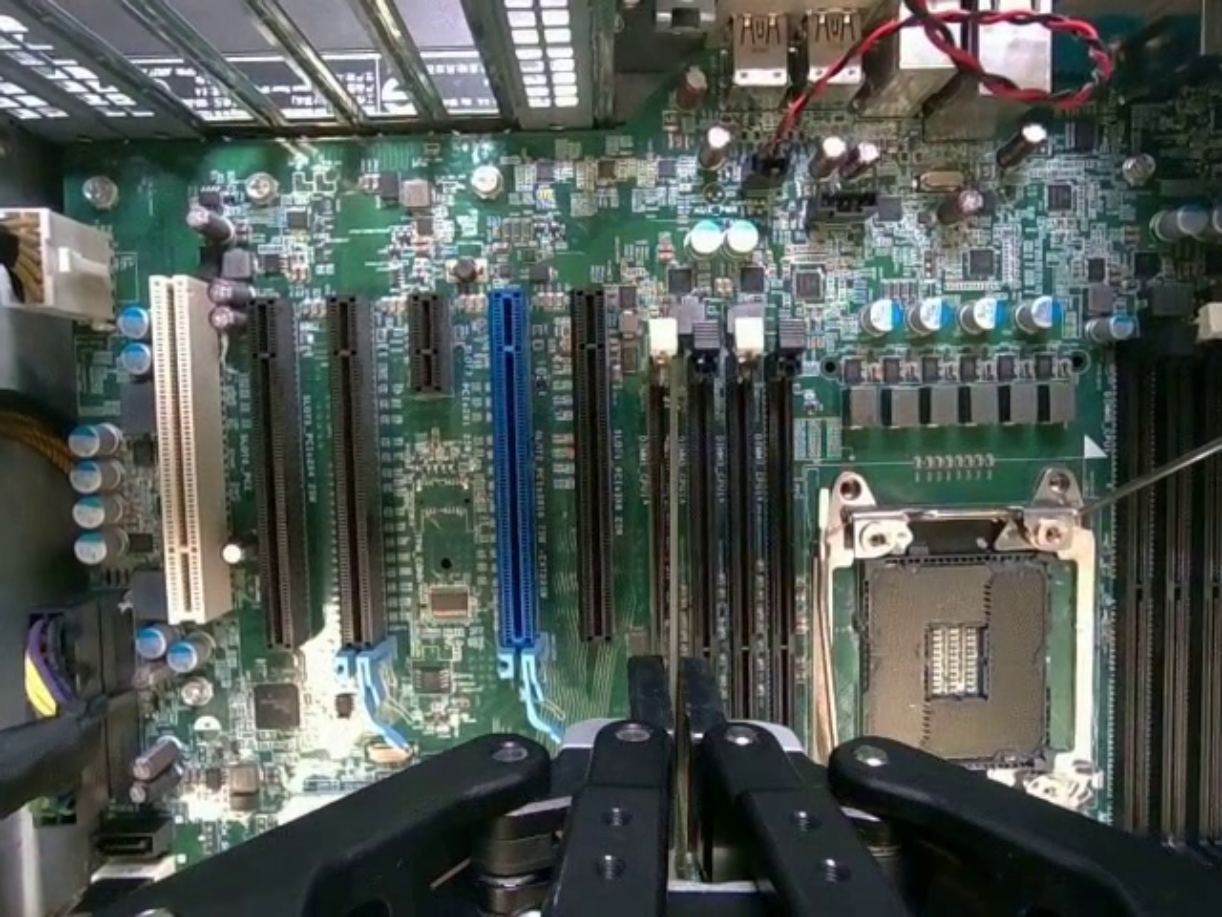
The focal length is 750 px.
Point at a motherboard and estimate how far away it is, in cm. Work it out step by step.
Position in the image: (493, 419)
Endpoints: (92, 473), (1114, 424)
Size in the image = √((1114 − 92)² + (473 − 424)²) = 1023 px
Physical size ≈ 26.5 cm
Distance from the camera = focal length × physical size / size in the image = 750 × 26.5 / 1023 = 19.4 cm
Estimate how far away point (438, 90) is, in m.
0.190
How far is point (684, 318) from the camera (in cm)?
19.3
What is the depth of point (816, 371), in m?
0.196
